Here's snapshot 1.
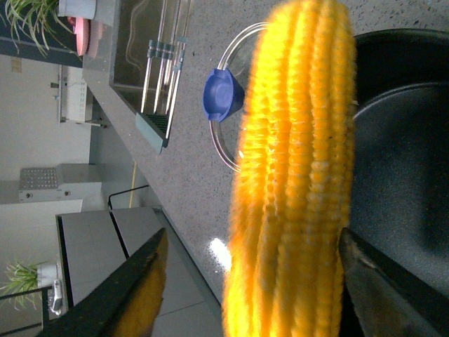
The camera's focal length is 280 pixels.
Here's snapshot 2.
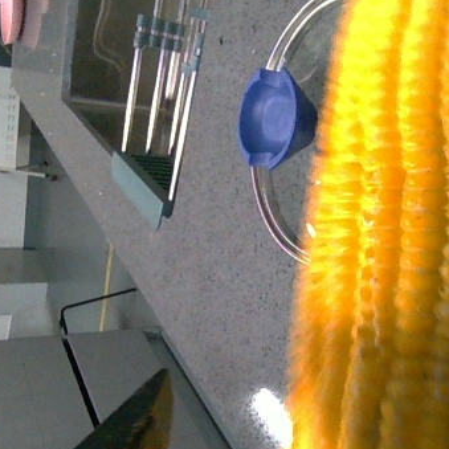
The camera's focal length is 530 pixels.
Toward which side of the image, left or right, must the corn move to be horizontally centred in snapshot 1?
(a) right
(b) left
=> (b)
